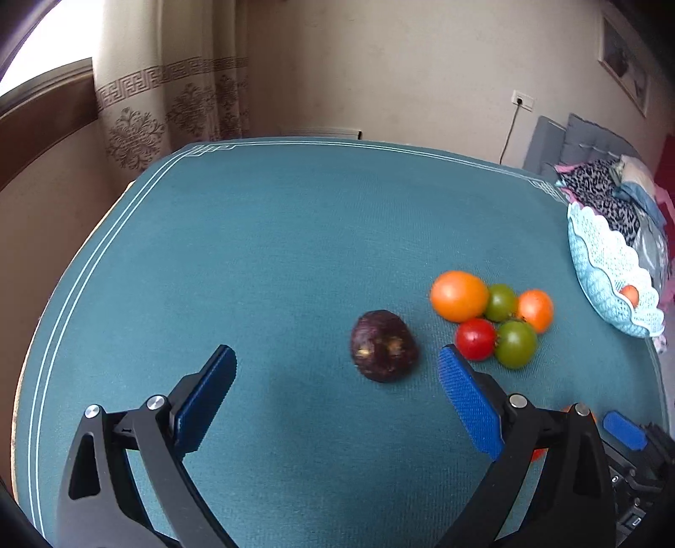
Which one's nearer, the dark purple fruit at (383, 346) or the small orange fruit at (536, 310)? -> the dark purple fruit
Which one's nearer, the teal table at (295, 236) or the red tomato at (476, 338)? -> the red tomato
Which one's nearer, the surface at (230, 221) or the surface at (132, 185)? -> the surface at (230, 221)
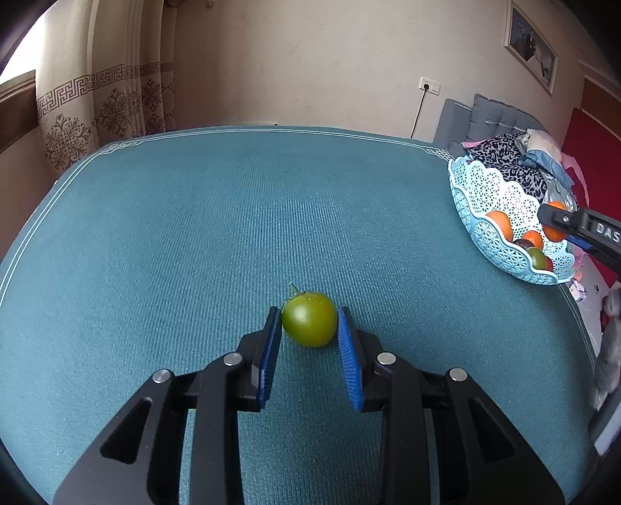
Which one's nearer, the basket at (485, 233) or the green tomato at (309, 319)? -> the green tomato
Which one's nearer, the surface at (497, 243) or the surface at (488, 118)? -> the surface at (497, 243)
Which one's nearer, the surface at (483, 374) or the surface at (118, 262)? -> the surface at (483, 374)
